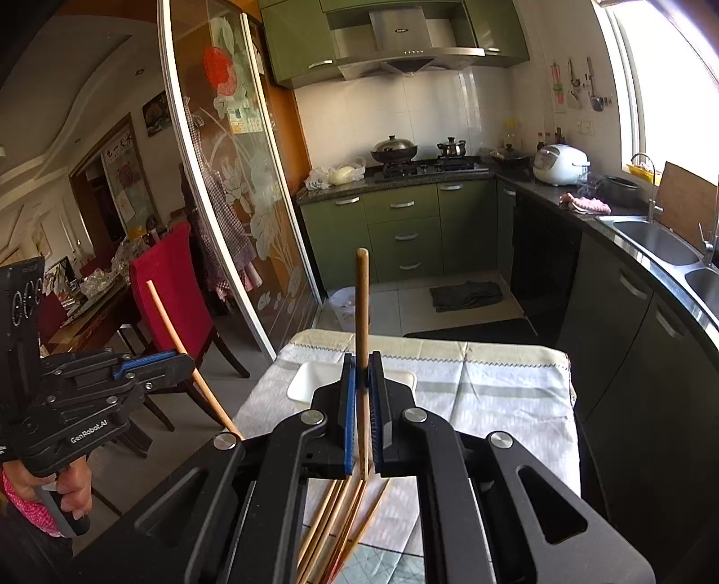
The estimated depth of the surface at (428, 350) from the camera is 0.53 m.
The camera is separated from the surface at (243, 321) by 2.07 m.
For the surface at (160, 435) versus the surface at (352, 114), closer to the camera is the surface at (160, 435).
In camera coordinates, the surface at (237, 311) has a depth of 2.21 m.
